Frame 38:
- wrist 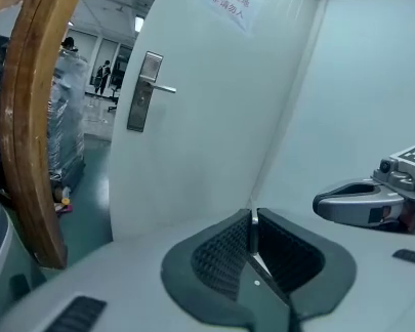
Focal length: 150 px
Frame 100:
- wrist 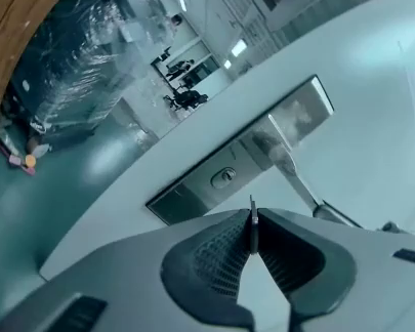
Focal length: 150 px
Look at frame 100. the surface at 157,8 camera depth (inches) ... 19
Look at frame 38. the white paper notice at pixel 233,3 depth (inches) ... 20
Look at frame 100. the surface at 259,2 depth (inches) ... 47
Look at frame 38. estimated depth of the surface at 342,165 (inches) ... 23
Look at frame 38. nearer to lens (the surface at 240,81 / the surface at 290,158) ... surface at 240,81
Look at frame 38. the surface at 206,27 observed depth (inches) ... 21
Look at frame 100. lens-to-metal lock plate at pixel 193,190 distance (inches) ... 9
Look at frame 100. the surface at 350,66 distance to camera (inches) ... 6
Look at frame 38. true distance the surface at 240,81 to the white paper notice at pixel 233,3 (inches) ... 16
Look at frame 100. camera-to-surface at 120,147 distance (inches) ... 72
